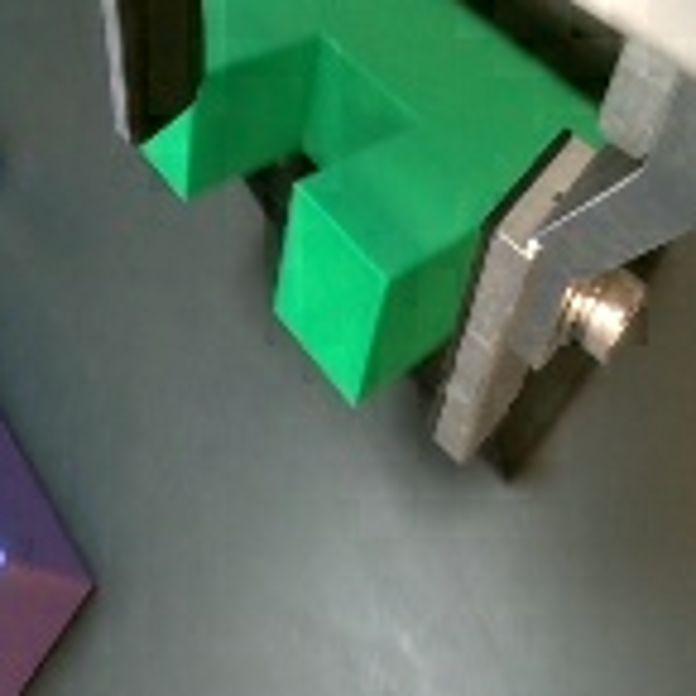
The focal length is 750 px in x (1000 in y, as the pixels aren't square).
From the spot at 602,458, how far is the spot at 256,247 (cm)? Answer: 13.3 centimeters
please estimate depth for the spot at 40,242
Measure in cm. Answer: 31.7 centimeters
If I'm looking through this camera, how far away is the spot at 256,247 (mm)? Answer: 286 millimeters
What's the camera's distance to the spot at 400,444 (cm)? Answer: 25.2 centimeters
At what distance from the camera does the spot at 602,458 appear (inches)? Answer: 9.2 inches
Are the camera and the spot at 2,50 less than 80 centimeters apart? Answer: Yes
